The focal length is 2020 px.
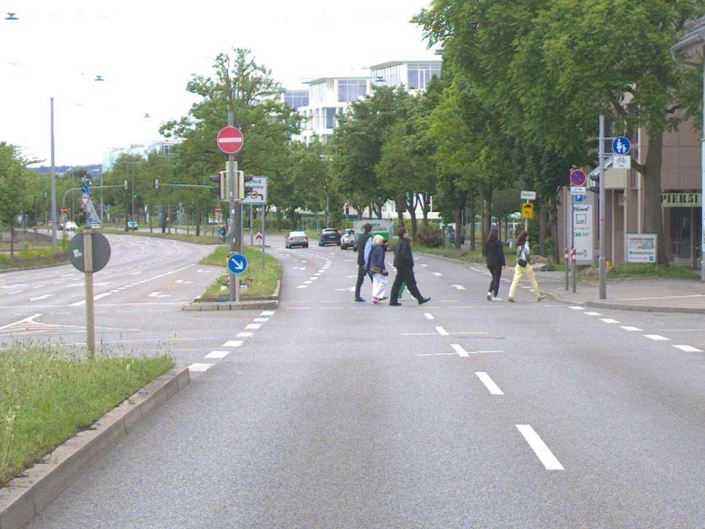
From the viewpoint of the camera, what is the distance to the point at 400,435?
15328mm

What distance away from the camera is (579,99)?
6006cm

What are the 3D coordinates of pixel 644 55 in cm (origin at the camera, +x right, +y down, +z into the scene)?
(842, -601, 5805)

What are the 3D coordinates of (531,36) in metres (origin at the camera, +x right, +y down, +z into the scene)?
(5.48, -6.93, 61.67)

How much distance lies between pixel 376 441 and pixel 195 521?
413 centimetres

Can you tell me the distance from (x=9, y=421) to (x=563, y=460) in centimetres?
374

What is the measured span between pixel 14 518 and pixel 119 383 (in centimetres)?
708

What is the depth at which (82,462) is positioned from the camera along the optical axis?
479 inches

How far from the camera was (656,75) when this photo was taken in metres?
63.0

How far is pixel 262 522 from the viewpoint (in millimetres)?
10849

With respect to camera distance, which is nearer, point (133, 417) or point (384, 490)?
point (384, 490)

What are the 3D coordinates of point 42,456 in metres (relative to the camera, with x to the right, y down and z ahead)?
(-1.80, 1.11, 11.77)

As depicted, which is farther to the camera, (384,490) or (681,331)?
(681,331)

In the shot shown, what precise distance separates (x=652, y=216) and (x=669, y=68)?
58.0ft

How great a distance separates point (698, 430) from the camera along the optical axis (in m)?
15.9

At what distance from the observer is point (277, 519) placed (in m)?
10.9

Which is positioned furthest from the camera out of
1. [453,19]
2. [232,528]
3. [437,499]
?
[453,19]

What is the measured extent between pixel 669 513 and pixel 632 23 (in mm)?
47716

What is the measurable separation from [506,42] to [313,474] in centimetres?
4942

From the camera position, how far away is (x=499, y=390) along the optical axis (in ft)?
63.8

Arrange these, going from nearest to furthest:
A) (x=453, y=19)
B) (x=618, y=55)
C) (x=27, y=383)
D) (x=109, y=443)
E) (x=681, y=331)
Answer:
(x=109, y=443), (x=27, y=383), (x=681, y=331), (x=618, y=55), (x=453, y=19)

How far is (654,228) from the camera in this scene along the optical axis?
78002 millimetres

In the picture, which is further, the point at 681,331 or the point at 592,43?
the point at 592,43
